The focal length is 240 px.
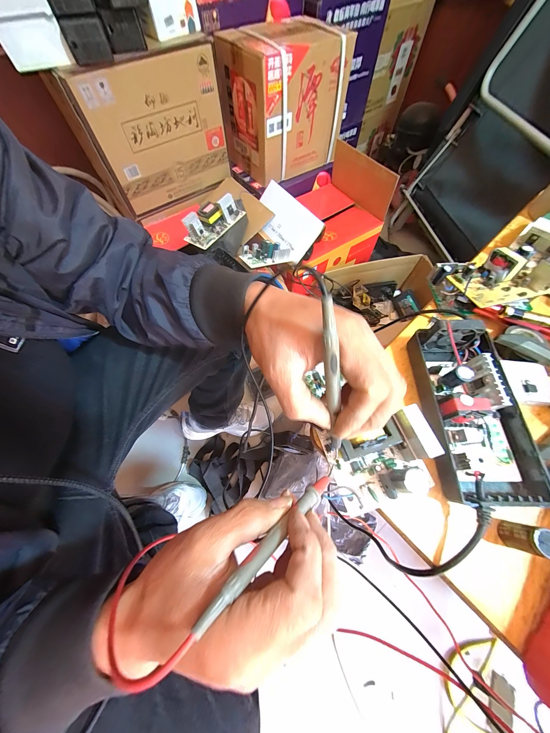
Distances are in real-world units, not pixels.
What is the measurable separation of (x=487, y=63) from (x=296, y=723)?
5.825 feet

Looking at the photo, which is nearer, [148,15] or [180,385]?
[180,385]

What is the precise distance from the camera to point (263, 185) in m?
0.817

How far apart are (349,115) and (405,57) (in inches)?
11.12

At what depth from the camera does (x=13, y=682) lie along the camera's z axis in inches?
5.90

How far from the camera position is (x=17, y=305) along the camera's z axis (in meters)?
0.209

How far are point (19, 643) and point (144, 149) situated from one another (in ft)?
3.108

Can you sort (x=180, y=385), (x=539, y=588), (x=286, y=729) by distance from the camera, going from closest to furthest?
(x=539, y=588) → (x=180, y=385) → (x=286, y=729)

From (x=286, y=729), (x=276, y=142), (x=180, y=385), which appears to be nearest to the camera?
(x=180, y=385)

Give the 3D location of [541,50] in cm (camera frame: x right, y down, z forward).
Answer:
(66.2, -78.2, 60.2)

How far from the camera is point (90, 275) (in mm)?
244

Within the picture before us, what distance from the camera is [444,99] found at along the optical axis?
33.98 inches

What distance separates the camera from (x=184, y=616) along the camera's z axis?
0.130 m

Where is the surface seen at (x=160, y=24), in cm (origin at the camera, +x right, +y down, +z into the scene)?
(-26.2, -78.0, 55.5)

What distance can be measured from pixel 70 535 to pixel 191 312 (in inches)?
12.07

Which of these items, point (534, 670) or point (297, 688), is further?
point (297, 688)

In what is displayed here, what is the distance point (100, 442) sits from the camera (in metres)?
0.330

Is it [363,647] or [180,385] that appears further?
[363,647]

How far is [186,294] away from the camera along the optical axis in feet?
0.778

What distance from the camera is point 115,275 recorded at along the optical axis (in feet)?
0.857

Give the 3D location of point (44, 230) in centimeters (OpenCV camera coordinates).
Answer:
(-18.4, -10.9, 19.4)

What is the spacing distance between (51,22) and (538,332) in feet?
3.206

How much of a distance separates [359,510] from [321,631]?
0.620 meters
